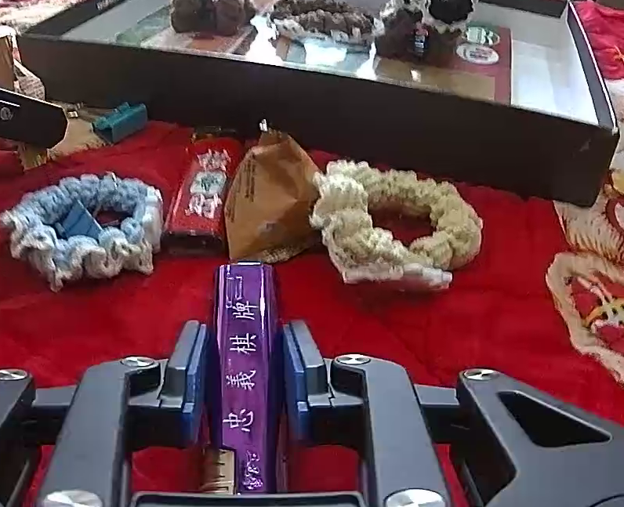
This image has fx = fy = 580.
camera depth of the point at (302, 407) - 10 centimetres
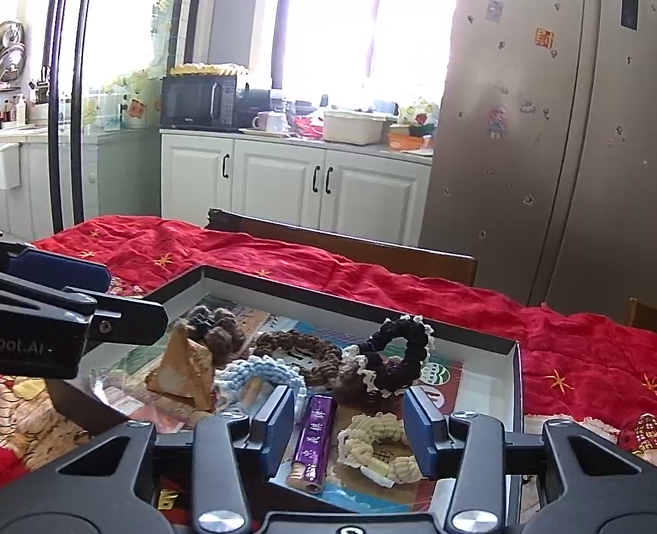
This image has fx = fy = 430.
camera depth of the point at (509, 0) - 102 centimetres
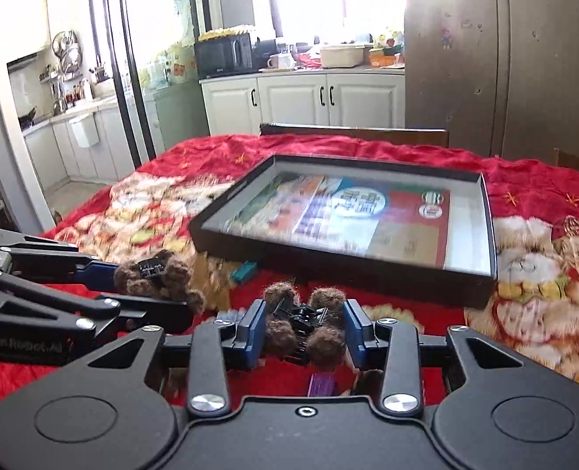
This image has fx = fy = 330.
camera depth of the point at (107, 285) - 18 centimetres
